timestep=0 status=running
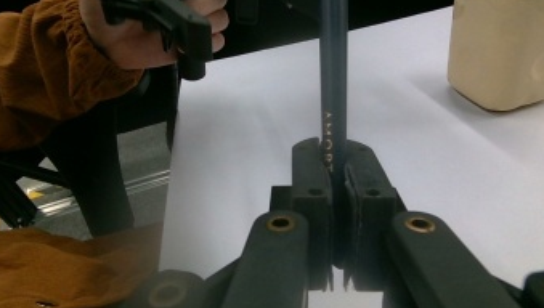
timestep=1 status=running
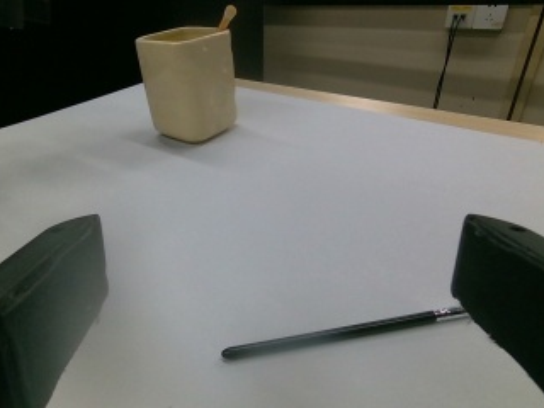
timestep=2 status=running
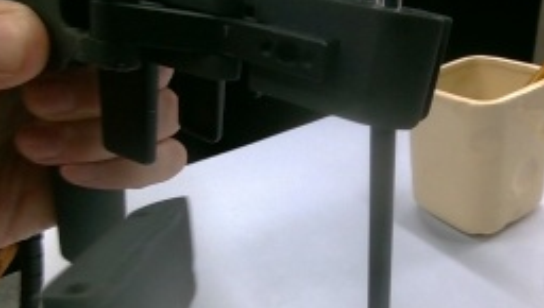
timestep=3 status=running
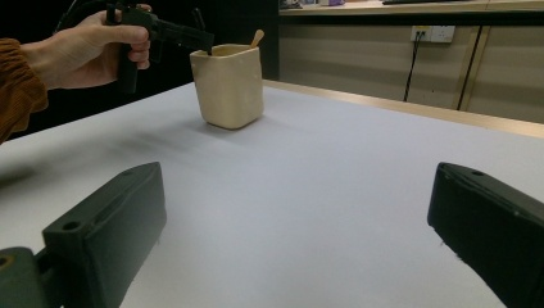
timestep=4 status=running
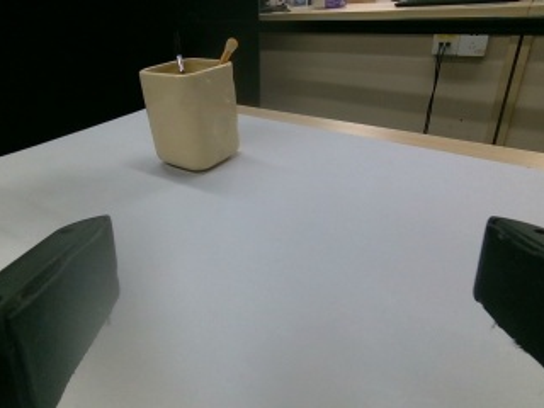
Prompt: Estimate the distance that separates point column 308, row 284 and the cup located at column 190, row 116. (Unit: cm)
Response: 22.3 centimeters

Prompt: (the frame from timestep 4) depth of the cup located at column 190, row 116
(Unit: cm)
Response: 38.3 centimeters

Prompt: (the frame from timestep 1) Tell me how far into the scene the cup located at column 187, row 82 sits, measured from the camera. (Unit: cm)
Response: 37.0 centimeters

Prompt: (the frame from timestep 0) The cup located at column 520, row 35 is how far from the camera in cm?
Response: 25.8 centimeters

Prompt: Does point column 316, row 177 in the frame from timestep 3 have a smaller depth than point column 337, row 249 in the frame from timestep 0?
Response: no

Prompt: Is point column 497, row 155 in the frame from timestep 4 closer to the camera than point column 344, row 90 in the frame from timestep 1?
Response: yes

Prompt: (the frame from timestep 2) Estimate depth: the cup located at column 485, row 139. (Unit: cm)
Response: 28.3 centimeters

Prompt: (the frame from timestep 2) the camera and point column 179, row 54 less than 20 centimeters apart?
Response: yes

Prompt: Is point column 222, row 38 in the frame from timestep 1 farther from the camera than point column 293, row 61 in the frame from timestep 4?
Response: no

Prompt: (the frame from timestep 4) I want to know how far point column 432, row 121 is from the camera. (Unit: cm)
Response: 146.9 centimeters

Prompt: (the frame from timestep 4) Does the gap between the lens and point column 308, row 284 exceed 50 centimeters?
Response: no

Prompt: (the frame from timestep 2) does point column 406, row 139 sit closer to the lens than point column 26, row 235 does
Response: no

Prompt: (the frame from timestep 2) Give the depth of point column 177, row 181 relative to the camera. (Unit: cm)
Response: 51.2 centimeters

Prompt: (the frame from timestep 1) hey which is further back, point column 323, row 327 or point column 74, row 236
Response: point column 323, row 327

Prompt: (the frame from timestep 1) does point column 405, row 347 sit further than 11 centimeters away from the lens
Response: yes

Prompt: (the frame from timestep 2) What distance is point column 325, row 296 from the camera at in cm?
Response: 30.6 centimeters

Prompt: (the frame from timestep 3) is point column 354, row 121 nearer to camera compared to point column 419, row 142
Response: no

